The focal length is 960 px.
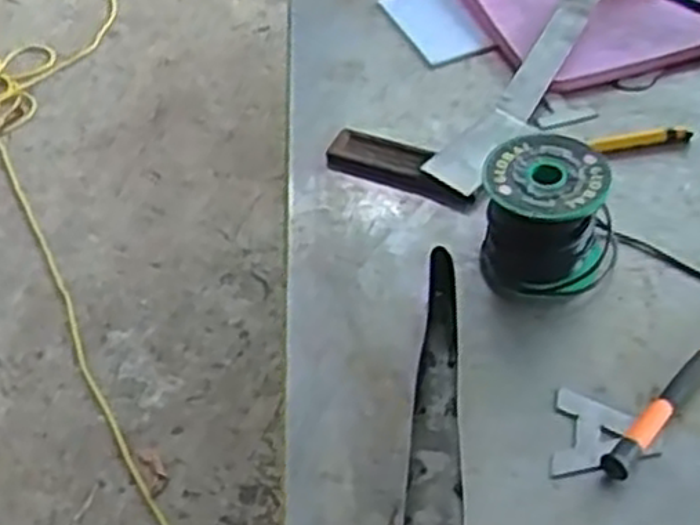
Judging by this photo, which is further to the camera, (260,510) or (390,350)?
(260,510)

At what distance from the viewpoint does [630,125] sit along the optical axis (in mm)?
670

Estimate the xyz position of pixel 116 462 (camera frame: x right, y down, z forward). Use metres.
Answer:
(-0.336, 0.288, 1.405)

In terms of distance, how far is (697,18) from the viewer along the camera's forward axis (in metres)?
0.744

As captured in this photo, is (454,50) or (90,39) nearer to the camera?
(454,50)

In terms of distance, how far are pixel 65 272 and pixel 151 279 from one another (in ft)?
0.586

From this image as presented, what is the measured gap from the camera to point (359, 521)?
1.527 feet

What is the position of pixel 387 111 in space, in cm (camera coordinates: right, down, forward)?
(2.7, -10.9, 69.4)

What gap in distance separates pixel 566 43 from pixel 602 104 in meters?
0.071

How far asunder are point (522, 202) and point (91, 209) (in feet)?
4.657

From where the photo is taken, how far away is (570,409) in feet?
1.641

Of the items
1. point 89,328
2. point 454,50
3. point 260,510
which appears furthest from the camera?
point 89,328

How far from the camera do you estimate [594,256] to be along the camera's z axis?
0.556 metres

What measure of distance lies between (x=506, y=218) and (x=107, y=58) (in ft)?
5.802

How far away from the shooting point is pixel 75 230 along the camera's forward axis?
1804 mm

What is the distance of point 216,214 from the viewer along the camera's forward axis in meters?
1.753

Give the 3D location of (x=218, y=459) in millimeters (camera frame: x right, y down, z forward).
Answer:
(-190, 285, 1406)

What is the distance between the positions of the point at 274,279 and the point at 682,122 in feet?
3.412

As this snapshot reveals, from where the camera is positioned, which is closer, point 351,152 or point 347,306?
point 347,306

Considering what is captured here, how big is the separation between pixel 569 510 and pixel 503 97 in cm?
32.8

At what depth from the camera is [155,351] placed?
1.567m

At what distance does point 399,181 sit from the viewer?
63.2 cm

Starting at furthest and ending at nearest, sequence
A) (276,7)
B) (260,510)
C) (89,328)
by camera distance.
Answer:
(276,7) → (89,328) → (260,510)
